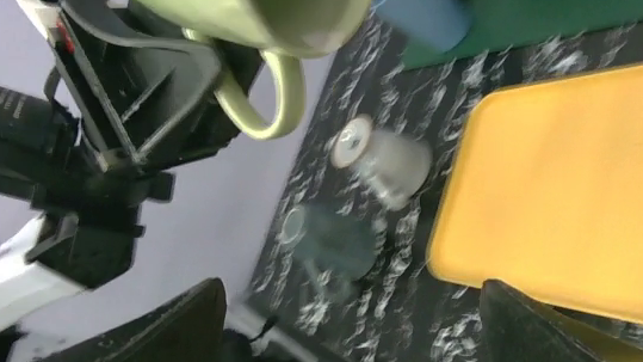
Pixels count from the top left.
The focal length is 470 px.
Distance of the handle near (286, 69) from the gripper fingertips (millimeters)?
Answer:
97 millimeters
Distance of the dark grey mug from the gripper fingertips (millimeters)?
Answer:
433 millimeters
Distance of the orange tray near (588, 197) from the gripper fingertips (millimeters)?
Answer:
337 millimeters
